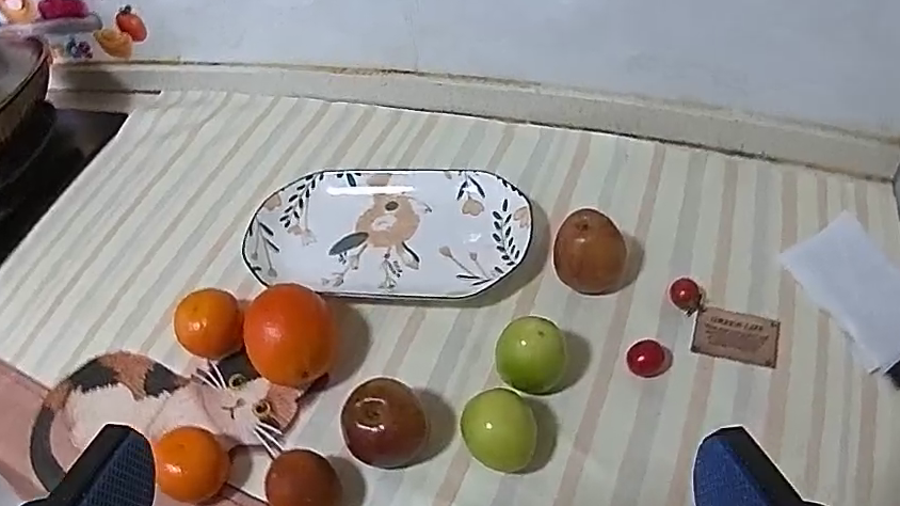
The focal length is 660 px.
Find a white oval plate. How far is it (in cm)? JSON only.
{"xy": [308, 254], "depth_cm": 63.7}
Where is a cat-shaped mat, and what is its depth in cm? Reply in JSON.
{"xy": [127, 399], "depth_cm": 56.0}
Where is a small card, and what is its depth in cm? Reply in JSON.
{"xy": [737, 340], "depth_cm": 49.9}
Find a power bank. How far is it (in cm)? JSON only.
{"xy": [862, 297], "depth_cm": 48.1}
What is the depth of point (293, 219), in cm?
66.8
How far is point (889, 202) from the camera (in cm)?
56.1
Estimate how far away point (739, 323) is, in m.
0.510
